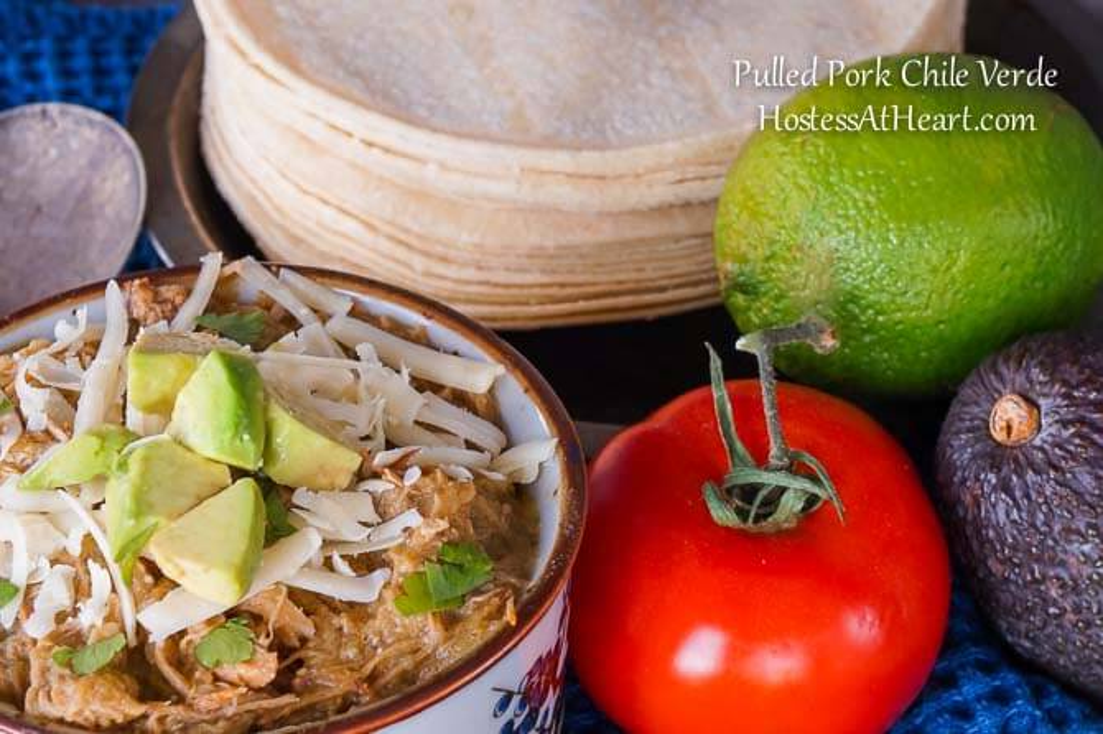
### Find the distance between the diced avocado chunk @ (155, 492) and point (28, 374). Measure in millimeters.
~48 millimeters

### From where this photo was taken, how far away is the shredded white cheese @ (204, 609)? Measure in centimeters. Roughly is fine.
~34 centimeters

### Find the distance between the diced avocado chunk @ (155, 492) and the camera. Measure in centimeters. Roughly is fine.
~35 centimeters

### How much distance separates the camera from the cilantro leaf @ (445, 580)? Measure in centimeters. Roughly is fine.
~36 centimeters

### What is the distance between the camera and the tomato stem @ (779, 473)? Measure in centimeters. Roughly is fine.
~40 centimeters

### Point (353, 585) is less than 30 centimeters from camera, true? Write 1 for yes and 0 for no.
0

